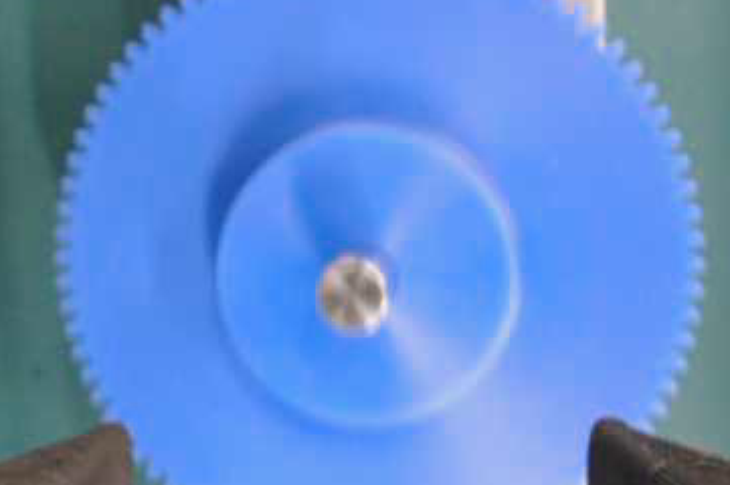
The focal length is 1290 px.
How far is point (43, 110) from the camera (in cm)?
26.9
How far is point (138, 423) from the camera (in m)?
0.228
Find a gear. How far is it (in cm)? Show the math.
Location: (379, 235)
Opposite edges: (75, 345), (678, 145)
Size in pixels = sqrt((678 - 75)**2 + (345 - 145)**2) = 635 px
True size ~ 10.7 cm
Distance = focal length * true size / size in pixels = 1290 * 10.7 / 635 = 21.7 cm
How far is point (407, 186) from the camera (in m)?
0.204
